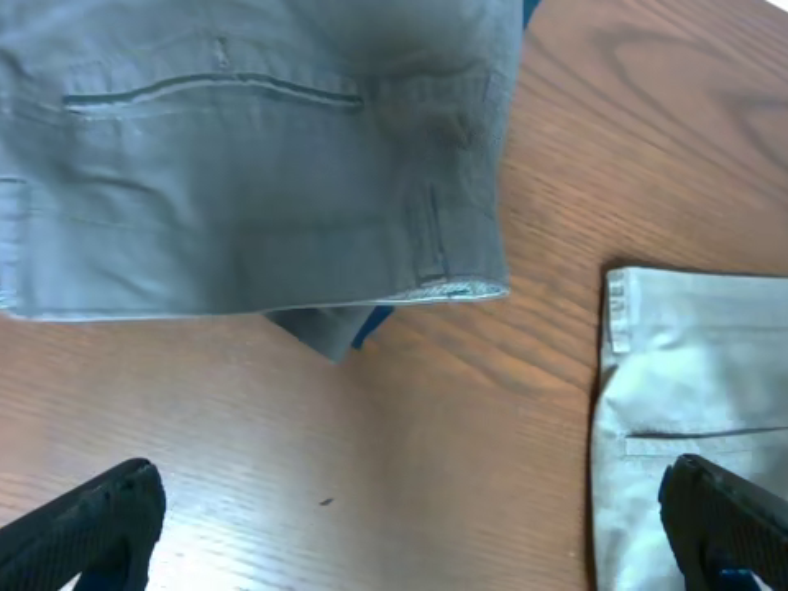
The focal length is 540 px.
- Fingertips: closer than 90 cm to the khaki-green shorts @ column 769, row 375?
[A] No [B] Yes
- B
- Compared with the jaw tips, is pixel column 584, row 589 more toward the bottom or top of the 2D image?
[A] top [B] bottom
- B
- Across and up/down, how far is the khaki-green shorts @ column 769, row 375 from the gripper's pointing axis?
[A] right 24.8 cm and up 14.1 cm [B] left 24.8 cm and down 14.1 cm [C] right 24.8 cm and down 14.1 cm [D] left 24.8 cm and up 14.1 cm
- C
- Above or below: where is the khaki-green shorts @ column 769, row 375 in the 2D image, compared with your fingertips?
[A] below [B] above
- B
